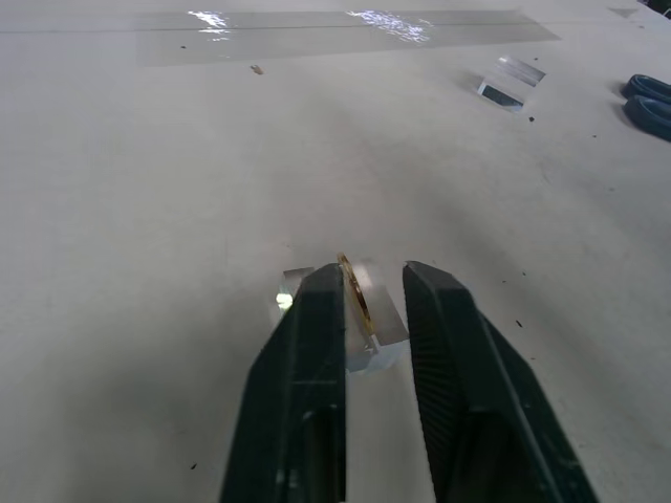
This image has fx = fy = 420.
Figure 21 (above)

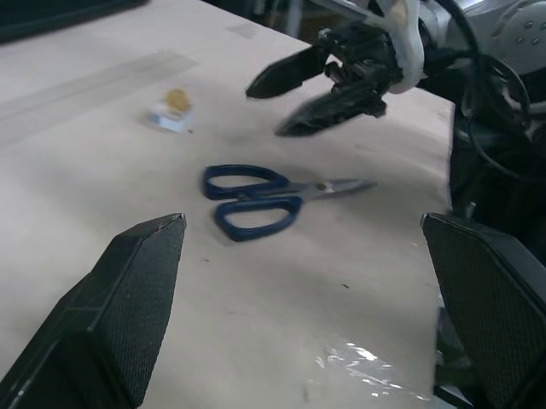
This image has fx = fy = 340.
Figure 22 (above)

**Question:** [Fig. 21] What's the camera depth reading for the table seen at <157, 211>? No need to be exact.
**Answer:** 136 millimetres

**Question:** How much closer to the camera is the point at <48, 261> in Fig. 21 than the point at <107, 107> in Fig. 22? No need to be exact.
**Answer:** 198 millimetres

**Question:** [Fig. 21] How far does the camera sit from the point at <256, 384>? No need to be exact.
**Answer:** 65 millimetres

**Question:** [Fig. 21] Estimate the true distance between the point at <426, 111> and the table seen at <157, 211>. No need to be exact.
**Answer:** 153 millimetres

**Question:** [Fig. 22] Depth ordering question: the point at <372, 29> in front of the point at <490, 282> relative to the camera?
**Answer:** no

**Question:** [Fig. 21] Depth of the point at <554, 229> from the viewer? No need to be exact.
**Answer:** 182 millimetres

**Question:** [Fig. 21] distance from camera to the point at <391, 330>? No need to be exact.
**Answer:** 102 millimetres

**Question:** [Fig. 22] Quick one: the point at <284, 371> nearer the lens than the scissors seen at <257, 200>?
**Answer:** yes

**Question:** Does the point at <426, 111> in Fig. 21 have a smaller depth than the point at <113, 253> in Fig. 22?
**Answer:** no

